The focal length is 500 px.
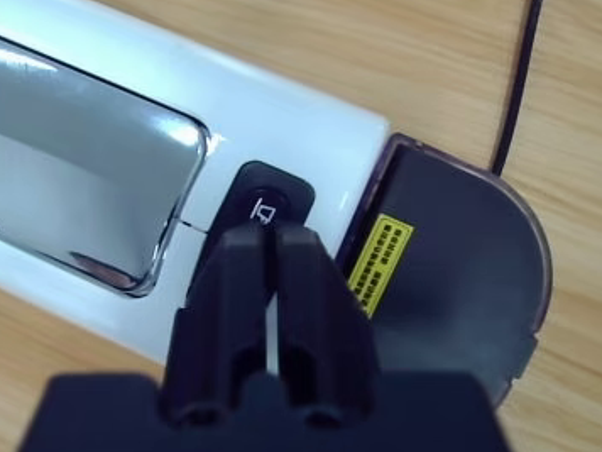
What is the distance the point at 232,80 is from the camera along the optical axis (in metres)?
0.141

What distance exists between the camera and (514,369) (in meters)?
0.171

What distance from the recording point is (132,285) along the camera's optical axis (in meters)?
0.128

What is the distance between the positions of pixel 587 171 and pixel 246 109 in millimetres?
279

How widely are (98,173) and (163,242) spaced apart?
2.4 cm

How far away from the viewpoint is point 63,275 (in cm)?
13.3

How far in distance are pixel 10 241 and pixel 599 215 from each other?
1.100ft

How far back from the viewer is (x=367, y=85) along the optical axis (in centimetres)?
34.5

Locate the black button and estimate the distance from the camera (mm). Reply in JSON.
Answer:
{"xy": [266, 202], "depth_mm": 124}

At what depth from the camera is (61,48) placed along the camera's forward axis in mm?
136

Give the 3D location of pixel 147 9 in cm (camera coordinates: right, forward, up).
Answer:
(-10.8, 35.6, 15.2)

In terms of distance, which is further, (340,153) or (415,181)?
(415,181)

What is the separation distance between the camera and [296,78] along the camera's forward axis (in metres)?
0.349

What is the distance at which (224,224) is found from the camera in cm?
12.4

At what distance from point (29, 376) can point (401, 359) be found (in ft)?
1.016

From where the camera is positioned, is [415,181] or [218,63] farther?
[415,181]

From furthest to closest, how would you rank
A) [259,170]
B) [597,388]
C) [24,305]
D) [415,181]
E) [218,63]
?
[24,305]
[597,388]
[415,181]
[218,63]
[259,170]

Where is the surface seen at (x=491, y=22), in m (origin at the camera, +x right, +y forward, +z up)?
(0.121, 0.340, 0.129)
